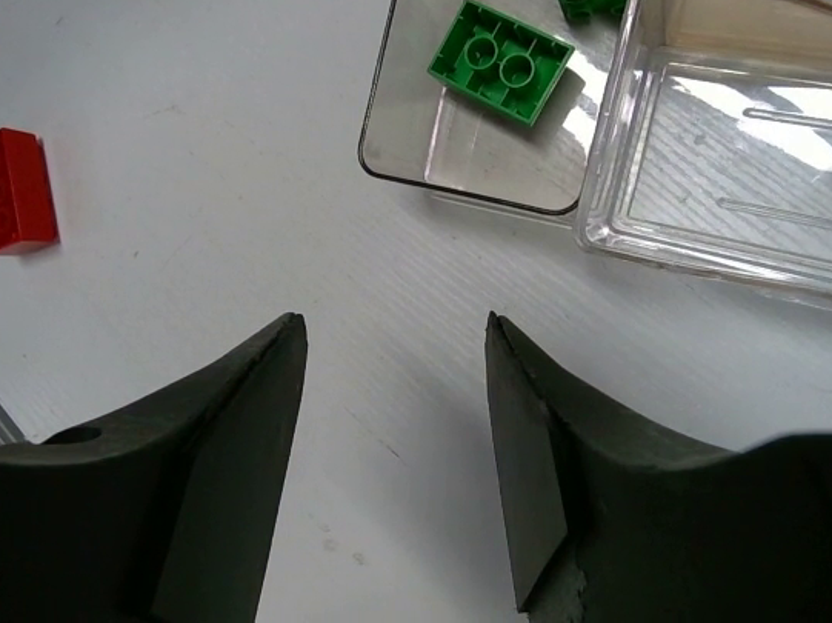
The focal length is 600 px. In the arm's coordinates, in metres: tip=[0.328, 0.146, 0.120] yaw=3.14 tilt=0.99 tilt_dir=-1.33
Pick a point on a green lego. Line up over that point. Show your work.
Green lego: at (492, 57)
Going straight down, the gripper lands at: (493, 317)
Error right in the picture ~ 0.005 m
Error up in the picture ~ 0.102 m
Picture right, in the arm's axes = (cos(yaw), sin(yaw)) = (cos(3.14), sin(3.14)) = (-1.000, 0.002)
Picture up, in the arm's axes = (-sin(yaw), cos(yaw)) = (-0.002, -1.000)
Move = error right * picture right + error up * picture up = 0.005 * (-1.000, 0.002) + 0.102 * (-0.002, -1.000) = (-0.005, -0.102) m
New position = tip + move = (0.328, 0.146) + (-0.005, -0.102) = (0.323, 0.044) m
Distance to move = sqrt((-0.005)**2 + (-0.102)**2) = 0.102 m
Lined up before the move (within 0.02 m)? 0.102 >= 0.02, so no
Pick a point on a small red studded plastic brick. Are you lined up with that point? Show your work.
Small red studded plastic brick: at (8, 168)
Going straight down, the gripper lands at: (493, 317)
Error right in the picture ~ -0.258 m
Error up in the picture ~ 0.075 m
Picture right, in the arm's axes = (cos(yaw), sin(yaw)) = (cos(3.14), sin(3.14)) = (-1.000, 0.002)
Picture up, in the arm's axes = (-sin(yaw), cos(yaw)) = (-0.002, -1.000)
Move = error right * picture right + error up * picture up = -0.258 * (-1.000, 0.002) + 0.075 * (-0.002, -1.000) = (0.258, -0.076) m
New position = tip + move = (0.328, 0.146) + (0.258, -0.076) = (0.586, 0.070) m
Distance to move = sqrt(0.258**2 + (-0.076)**2) = 0.269 m
Lined up (within 0.02 m)? 0.269 >= 0.02, so no
